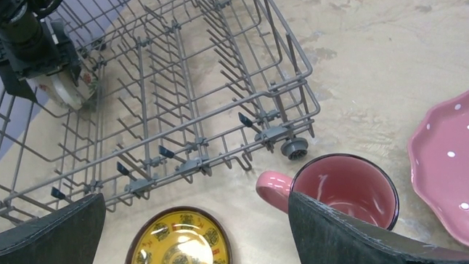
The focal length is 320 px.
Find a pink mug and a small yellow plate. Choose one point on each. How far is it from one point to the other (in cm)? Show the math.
Pink mug: pixel (343, 191), depth ≈ 31.2 cm
Small yellow plate: pixel (179, 257), depth ≈ 41.7 cm
Offset in the image plane ≈ 20.2 cm
Depth offset = 41.7 - 31.2 = 10.5 cm
Total distance = √(offset in the image plane² + depth offset²) = √(20.2² + 10.5²) = 22.8 cm
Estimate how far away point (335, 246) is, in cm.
9.4
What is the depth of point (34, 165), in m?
0.64
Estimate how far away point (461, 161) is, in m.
0.32
